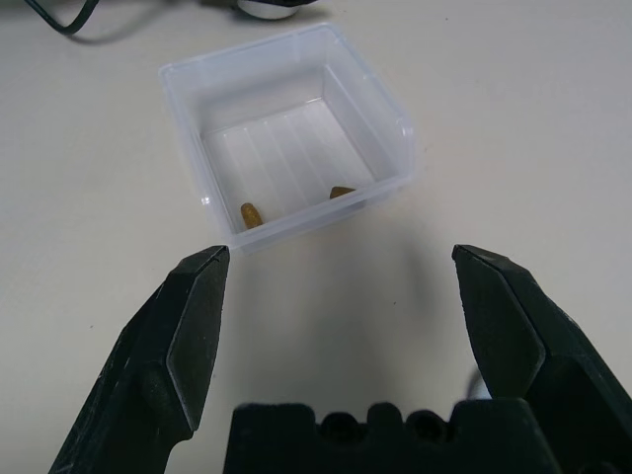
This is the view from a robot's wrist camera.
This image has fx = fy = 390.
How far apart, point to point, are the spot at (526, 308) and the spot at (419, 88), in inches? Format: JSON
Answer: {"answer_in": 8.4}
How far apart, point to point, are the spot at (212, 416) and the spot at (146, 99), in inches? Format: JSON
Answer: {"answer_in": 8.4}
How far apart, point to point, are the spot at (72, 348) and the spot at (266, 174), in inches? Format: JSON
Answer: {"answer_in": 5.1}
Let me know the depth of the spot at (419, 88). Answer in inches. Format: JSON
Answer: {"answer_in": 10.4}
